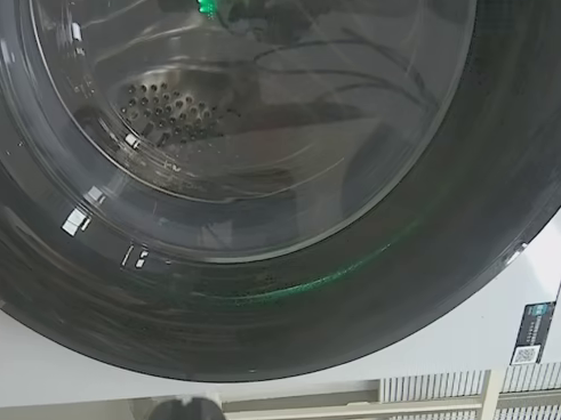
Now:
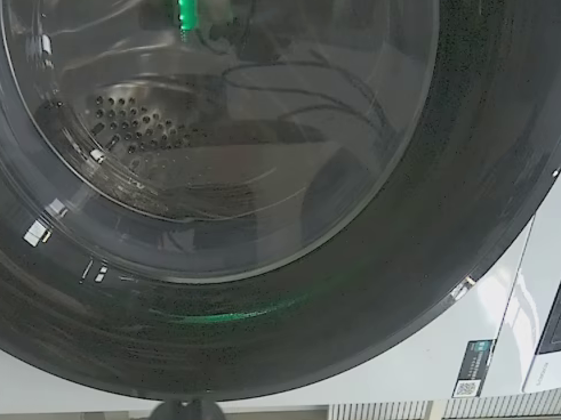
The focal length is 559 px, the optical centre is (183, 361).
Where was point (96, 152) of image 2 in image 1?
[131, 137]
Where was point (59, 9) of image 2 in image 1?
[87, 0]
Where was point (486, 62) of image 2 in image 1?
[529, 8]
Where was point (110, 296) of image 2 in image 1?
[151, 281]
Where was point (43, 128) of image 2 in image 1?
[78, 117]
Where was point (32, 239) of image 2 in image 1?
[71, 227]
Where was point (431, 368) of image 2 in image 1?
[487, 333]
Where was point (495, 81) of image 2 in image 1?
[540, 27]
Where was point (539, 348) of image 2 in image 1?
out of view
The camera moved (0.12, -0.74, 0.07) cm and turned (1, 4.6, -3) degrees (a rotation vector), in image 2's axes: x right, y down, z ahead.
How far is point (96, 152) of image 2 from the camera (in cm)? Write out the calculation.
Same point in image 1: (131, 137)
Lens distortion: small
Without the rotation = (131, 137) rotated by (-1, -4.6, 3) degrees = (97, 143)
Disparity in y = 143 - 152 = -9 px, too small to triangulate
Estimated depth ≈ 46.3 cm
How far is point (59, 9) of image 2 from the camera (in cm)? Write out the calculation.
Same point in image 1: (87, 0)
Lens distortion: too large to triangulate
Estimated depth ≈ 40.2 cm
